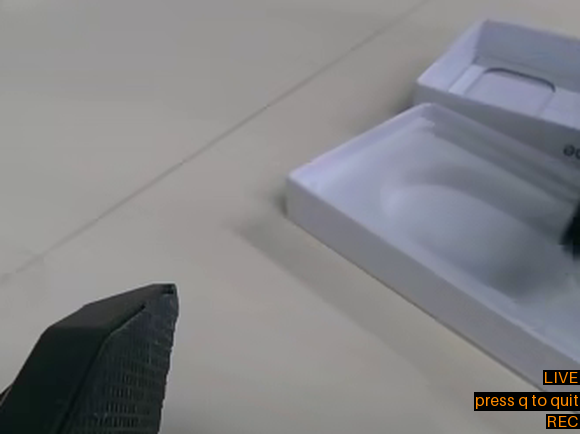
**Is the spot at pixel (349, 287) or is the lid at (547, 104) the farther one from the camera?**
lid at (547, 104)

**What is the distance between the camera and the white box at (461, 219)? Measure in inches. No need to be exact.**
11

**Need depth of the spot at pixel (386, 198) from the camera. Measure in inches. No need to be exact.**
12

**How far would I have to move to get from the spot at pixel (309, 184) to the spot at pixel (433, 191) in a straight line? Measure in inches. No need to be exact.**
2

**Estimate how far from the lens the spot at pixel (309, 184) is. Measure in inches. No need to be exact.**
11

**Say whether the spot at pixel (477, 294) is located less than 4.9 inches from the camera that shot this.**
No

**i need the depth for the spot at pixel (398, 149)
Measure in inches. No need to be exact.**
12

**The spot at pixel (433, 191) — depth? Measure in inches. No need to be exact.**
12

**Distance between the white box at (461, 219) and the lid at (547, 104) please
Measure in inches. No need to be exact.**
5

